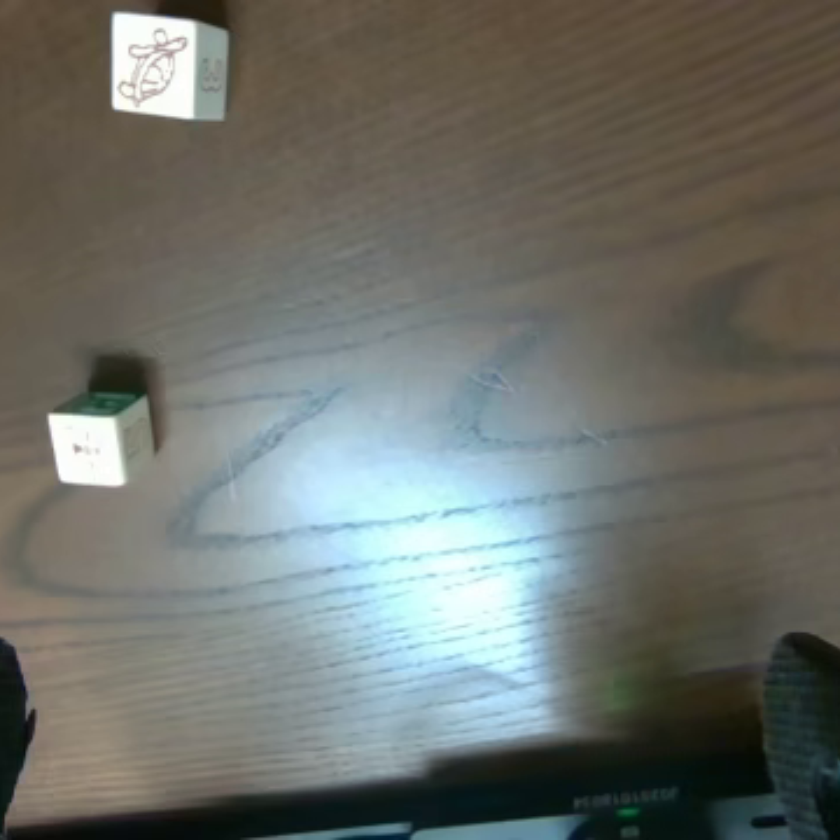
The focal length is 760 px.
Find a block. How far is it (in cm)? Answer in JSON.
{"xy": [169, 50], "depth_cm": 24.4}
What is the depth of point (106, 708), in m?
0.394
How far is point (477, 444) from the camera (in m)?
0.302
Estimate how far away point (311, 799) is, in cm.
38.8
